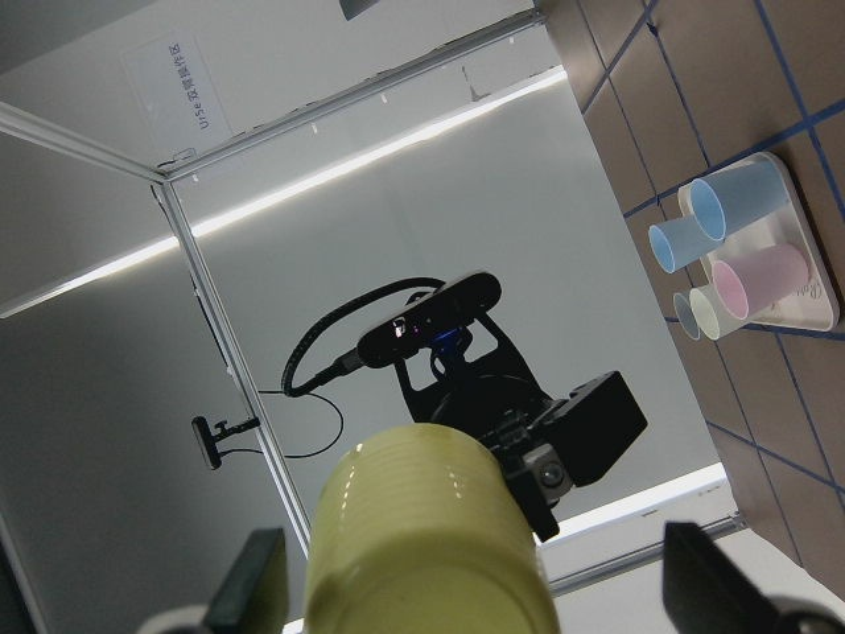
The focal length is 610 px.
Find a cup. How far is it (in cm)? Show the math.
Position in the image: (753, 280)
Edge pixels: (755, 253), (768, 306)
Apparent size = √((768 − 755)² + (306 − 253)²) = 55 px
Actual size ≈ 6.3 cm
Depth = focal length × actual size ÷ apparent size = 610 × 6.3 ÷ 55 = 69.9 cm
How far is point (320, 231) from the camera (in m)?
2.666
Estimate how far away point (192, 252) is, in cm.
140.2
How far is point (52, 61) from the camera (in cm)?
275.0
